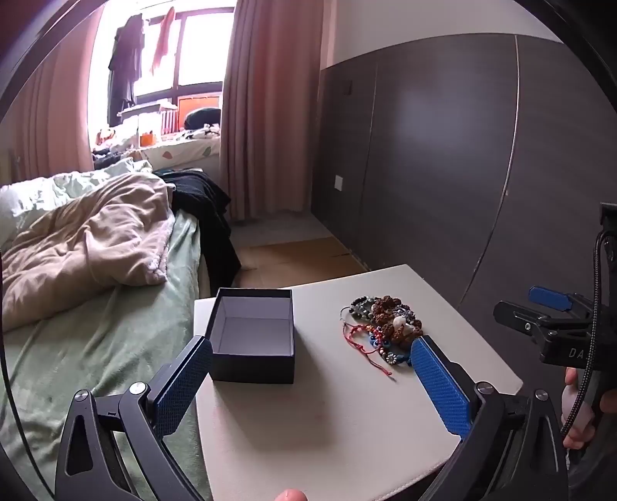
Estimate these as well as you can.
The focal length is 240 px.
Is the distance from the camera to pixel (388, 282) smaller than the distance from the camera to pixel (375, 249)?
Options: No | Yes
Yes
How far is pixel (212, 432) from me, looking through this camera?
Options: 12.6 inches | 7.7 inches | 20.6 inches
7.7 inches
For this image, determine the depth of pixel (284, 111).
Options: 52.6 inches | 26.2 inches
52.6 inches
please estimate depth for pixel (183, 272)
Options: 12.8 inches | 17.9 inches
17.9 inches
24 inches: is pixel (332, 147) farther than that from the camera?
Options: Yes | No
Yes
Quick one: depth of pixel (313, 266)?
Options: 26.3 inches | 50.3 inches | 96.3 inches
50.3 inches
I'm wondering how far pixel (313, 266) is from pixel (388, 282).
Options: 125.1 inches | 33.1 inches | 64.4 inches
33.1 inches
